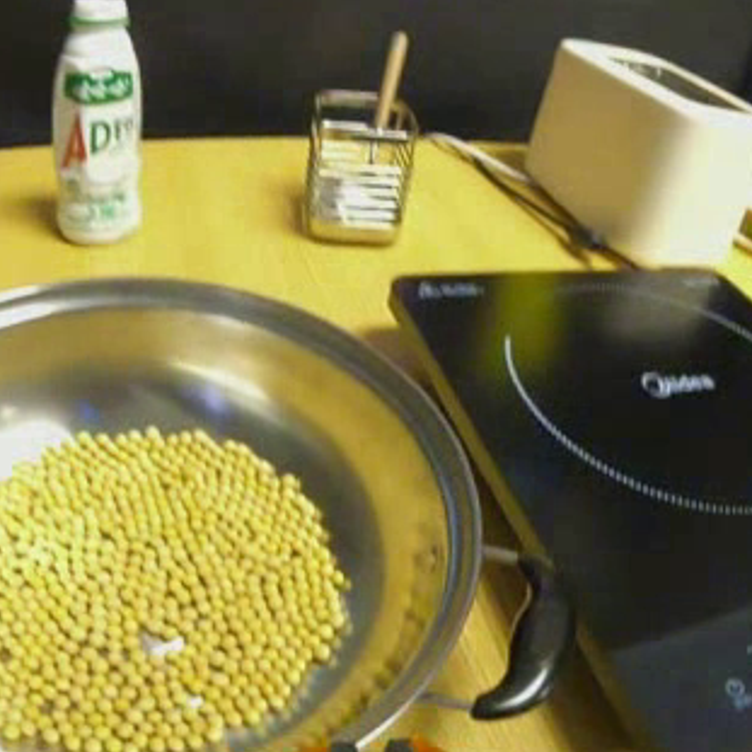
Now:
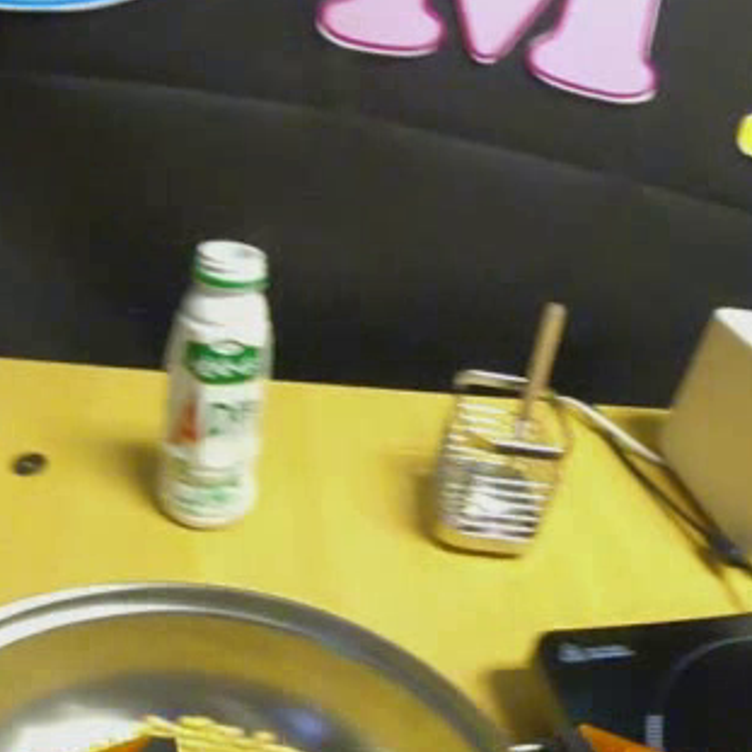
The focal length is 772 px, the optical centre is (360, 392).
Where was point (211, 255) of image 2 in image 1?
[82, 6]
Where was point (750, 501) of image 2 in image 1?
[606, 197]
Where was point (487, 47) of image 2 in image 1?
out of view
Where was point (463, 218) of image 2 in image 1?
out of view
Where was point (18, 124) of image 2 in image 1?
out of view
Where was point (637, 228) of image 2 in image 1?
out of view
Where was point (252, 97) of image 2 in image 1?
out of view
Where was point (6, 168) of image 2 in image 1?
out of view
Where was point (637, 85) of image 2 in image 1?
out of view
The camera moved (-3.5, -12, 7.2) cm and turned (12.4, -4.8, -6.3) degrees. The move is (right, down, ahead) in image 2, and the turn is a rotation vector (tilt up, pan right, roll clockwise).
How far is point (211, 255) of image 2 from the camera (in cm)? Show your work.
In image 1: (82, 6)
Lens distortion: too large to triangulate
Estimated depth ≈ 43.6 cm
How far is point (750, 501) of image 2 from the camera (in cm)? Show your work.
In image 1: (606, 197)
Lens distortion: too large to triangulate
Estimated depth ≈ 54.7 cm
